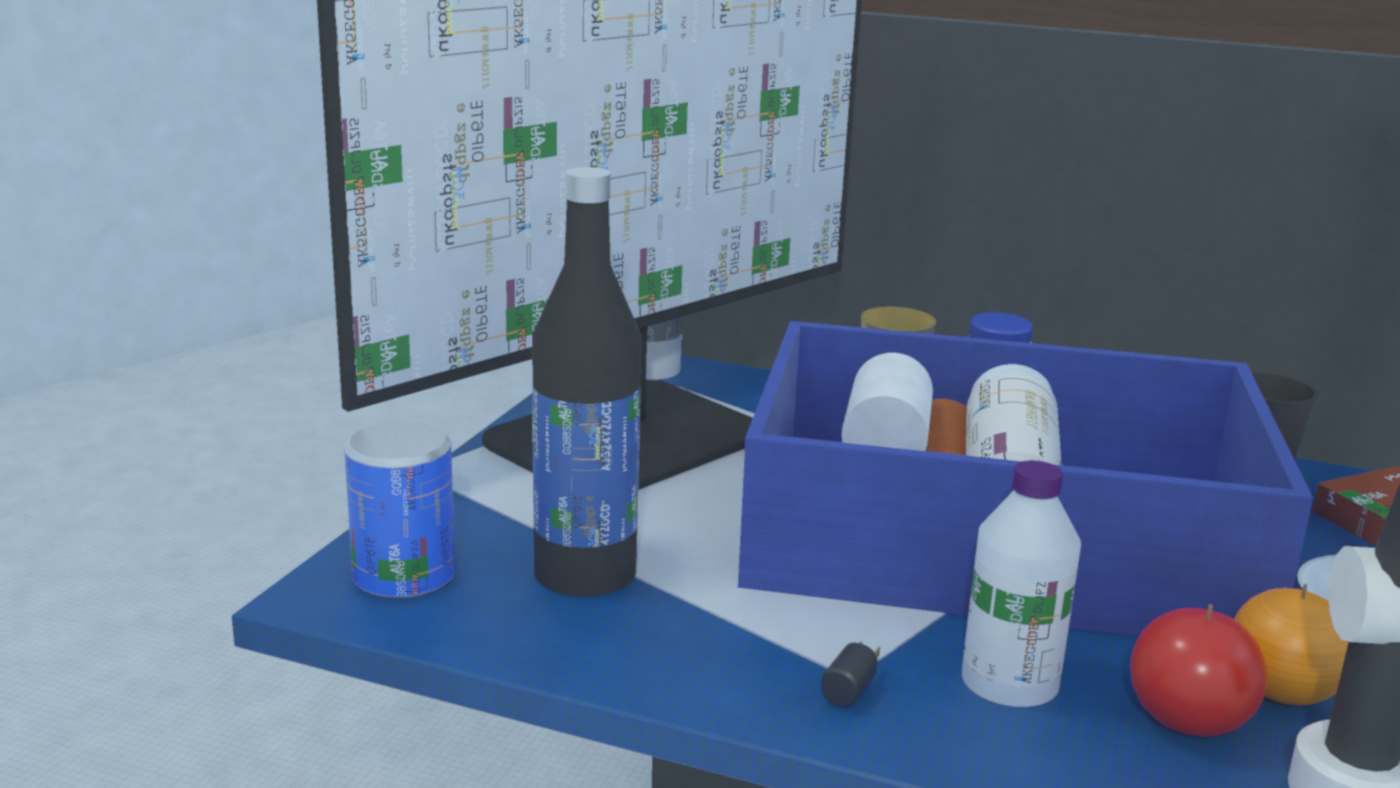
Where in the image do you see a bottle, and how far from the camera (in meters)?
(1022, 592), 0.898 meters

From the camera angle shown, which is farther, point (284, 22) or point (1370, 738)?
point (284, 22)

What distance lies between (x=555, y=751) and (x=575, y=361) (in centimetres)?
128.8

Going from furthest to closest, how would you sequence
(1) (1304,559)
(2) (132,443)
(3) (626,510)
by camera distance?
(2) (132,443) > (1) (1304,559) > (3) (626,510)

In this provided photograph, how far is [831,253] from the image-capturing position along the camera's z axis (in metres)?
1.421

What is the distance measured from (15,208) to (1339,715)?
10.103 ft

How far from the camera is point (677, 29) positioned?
46.74 inches

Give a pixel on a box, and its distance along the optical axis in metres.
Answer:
(1358,501), 1.168 metres

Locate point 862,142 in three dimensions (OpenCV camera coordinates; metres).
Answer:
(0.178, -0.276, 1.579)

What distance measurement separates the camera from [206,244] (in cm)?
355.2

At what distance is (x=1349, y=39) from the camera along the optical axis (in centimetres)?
405.4

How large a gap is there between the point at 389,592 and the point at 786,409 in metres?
0.360

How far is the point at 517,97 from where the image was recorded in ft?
3.577

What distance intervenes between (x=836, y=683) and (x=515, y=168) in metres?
0.468

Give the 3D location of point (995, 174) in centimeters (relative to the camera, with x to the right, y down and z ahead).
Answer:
(31.6, -23.5, 153.9)

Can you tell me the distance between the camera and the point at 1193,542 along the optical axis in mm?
978

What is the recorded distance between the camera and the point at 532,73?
1.094 meters

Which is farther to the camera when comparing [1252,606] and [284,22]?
[284,22]

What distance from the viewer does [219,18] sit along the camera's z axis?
11.190ft
